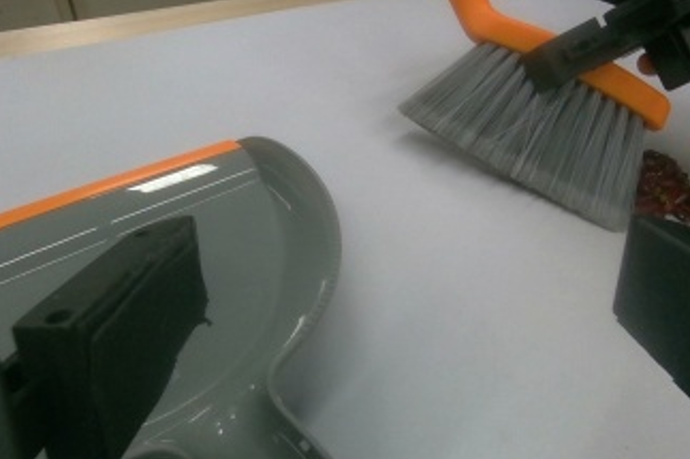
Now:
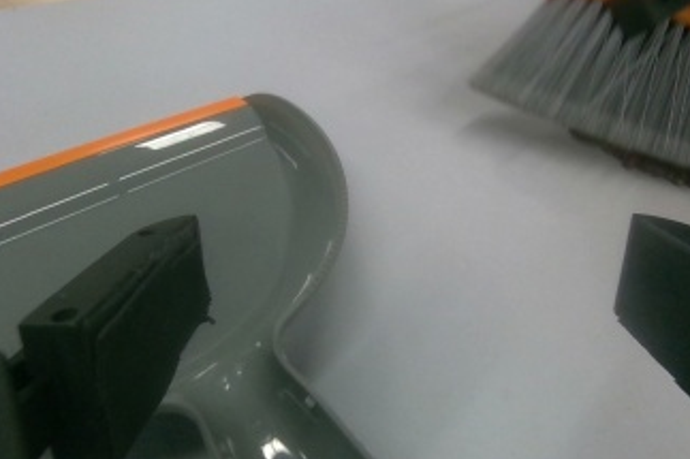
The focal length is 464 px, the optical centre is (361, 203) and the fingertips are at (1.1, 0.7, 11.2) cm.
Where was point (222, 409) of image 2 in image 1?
[214, 455]
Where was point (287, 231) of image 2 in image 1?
[280, 272]
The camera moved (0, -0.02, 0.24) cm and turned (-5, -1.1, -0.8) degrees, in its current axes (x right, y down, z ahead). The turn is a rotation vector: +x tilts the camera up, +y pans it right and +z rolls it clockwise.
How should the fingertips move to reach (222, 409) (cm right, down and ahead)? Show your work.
In image 1: (214, 455)
Lens distortion: small
Corrected for the turn = (214, 455) rotated by (5, 1.1, 0.8) degrees = (227, 402)
Parallax in y = 402 - 409 = -7 px, too small to triangulate
Depth by eye ~ 12.7 cm
Right of the camera = (x - centre x) * depth / focal length = (222 - 361) * 12.7 / 464 = -3.8 cm
Down from the camera = (y - centre y) * depth / focal length = (409 - 203) * 12.7 / 464 = 5.6 cm
Offset = (right, down, depth) - fingertips = (-3.8, 5.6, 12.7) - (1.1, 0.7, 11.2) = (-4.9, 4.9, 1.5) cm
Would closing now pinch that exact spot? no
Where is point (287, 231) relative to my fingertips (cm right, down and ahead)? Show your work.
In image 1: (280, 272)
Lens distortion: small
Corrected for the turn = (280, 272) rotated by (5, 1.1, 0.8) degrees = (289, 230)
Parallax in x = 289 - 287 = 2 px, too small to triangulate
Depth by eye ~ 19.5 cm
Right of the camera = (x - centre x) * depth / focal length = (287 - 361) * 19.5 / 464 = -3.1 cm
Down from the camera = (y - centre y) * depth / focal length = (231 - 203) * 19.5 / 464 = 1.2 cm
Offset = (right, down, depth) - fingertips = (-3.1, 1.2, 19.5) - (1.1, 0.7, 11.2) = (-4.2, 0.5, 8.3) cm
Would closing now pinch that exact spot? no
